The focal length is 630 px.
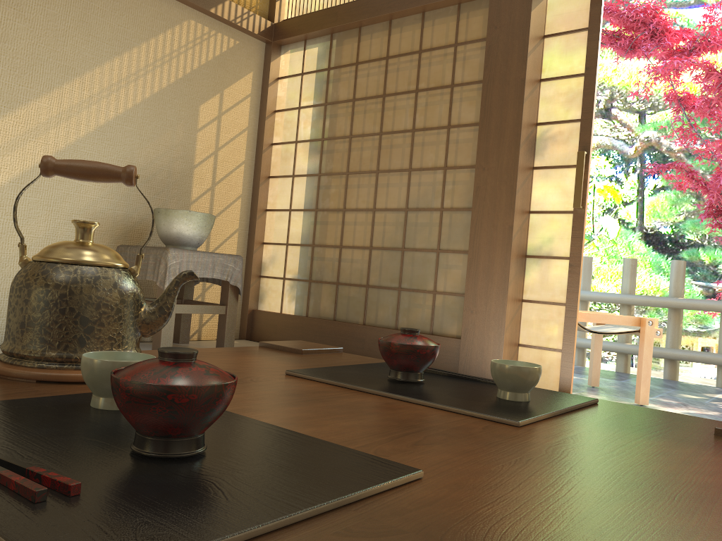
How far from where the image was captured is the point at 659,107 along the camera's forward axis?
28.6 ft

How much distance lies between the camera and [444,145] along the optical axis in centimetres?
377

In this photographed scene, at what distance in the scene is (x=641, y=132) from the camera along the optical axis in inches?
346

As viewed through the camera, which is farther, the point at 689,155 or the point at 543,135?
the point at 689,155

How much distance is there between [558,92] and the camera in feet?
11.4

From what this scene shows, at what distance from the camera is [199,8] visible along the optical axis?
4166mm

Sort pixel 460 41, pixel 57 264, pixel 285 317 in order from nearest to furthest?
pixel 57 264, pixel 460 41, pixel 285 317

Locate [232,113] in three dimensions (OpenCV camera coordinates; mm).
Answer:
(-924, -1132, 4491)

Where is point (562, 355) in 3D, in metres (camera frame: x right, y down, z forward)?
(1.08, 0.45, 3.34)

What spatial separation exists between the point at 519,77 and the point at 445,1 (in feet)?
2.49

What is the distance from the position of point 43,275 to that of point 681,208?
912 cm

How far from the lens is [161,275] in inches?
133

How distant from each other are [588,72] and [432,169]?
3.31ft

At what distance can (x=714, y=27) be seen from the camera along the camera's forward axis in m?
5.80

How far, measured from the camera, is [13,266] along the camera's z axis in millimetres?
3386

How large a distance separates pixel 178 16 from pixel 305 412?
13.1ft

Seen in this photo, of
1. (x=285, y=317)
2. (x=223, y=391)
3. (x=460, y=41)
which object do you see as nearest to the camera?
(x=223, y=391)

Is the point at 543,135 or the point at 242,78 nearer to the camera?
the point at 543,135

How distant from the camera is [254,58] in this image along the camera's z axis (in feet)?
15.2

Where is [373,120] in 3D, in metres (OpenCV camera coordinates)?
(0.08, -0.99, 4.13)

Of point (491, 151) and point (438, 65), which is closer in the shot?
point (491, 151)

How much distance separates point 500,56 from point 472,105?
12.7 inches

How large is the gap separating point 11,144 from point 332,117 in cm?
199
